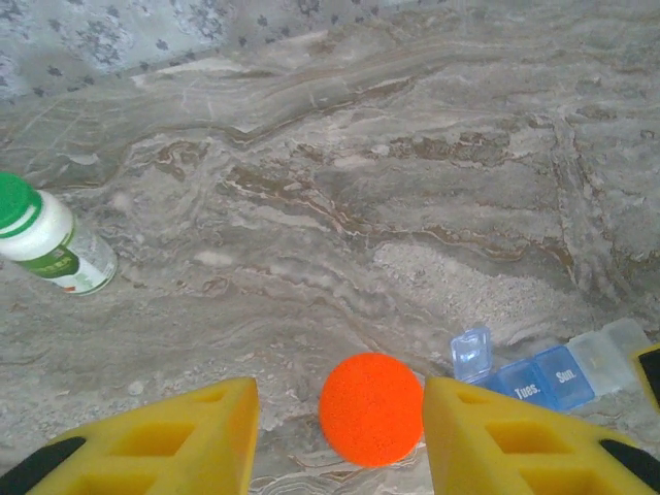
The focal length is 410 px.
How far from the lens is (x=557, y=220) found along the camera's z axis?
357 millimetres

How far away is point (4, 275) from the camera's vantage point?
33.9 cm

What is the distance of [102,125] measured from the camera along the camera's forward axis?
0.415m

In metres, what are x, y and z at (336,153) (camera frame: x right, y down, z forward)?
(0.002, -0.092, 0.394)

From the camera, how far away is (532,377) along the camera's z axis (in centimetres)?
27.5

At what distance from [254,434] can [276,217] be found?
0.926 feet

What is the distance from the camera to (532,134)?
1.316ft

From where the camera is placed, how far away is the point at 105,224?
361 millimetres

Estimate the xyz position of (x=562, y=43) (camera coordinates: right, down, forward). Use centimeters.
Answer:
(26.2, -23.6, 46.1)

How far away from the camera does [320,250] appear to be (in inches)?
13.65

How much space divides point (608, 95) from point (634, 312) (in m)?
0.244

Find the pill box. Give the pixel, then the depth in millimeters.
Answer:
[536,376], 275 millimeters

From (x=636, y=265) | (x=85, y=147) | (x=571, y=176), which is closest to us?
(x=636, y=265)

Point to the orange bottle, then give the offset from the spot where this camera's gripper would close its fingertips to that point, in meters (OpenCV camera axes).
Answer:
(371,407), offset (0.016, 0.039, 0.094)

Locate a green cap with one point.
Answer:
(17, 202)

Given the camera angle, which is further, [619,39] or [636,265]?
[619,39]

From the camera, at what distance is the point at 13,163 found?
394 mm

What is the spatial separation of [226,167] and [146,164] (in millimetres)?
79

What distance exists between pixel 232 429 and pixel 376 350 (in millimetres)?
243

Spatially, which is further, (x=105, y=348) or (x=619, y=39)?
(x=619, y=39)
